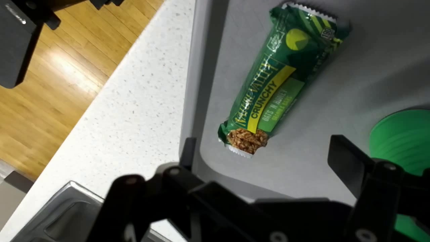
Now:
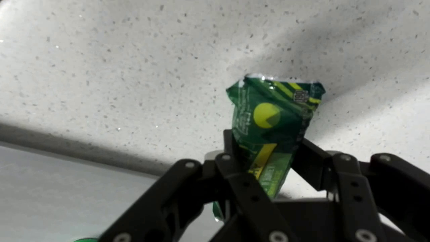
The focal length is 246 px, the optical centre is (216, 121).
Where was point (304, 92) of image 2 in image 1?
moved
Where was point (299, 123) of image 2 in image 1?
moved
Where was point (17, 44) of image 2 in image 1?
out of view
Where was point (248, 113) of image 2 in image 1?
moved
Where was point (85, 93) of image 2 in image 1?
out of view
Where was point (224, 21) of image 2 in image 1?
out of view
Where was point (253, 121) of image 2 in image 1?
moved
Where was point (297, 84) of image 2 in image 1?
moved
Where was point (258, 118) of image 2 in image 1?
moved
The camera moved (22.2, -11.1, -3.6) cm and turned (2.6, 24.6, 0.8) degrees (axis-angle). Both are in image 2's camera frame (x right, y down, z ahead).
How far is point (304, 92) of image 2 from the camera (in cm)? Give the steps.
In image 1: it moved, so can't triangulate
Depth: about 13.0 cm
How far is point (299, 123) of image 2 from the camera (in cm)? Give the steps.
In image 1: it moved, so can't triangulate
Depth: about 13.3 cm
